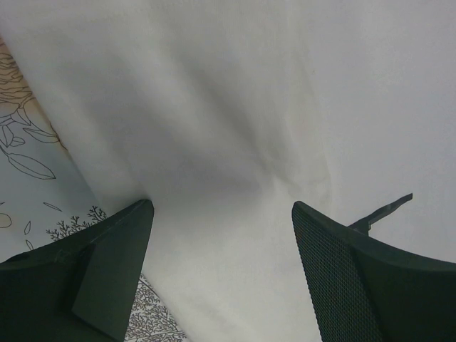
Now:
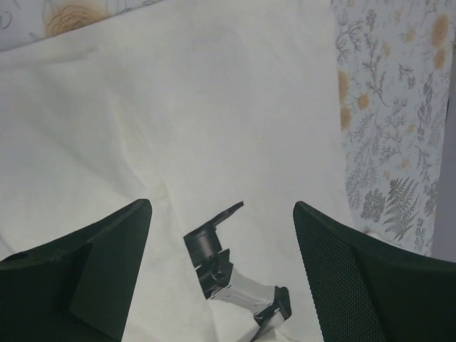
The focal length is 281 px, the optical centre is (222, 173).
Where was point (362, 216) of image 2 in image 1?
out of view
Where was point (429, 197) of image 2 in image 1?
out of view
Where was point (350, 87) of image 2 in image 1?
out of view
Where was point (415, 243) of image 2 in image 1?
out of view
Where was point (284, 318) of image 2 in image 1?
out of view
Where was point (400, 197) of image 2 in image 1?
out of view
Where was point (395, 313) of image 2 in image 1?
on the gripper
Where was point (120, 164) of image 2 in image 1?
hidden
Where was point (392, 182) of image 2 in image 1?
out of view
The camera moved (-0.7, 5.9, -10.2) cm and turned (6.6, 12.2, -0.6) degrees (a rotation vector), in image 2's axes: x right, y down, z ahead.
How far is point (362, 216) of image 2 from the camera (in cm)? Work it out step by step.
Match in image 1: out of view, so can't triangulate
Estimated depth ~ 43.3 cm
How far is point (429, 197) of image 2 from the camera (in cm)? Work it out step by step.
Match in image 1: out of view, so can't triangulate
Estimated depth ~ 52.5 cm
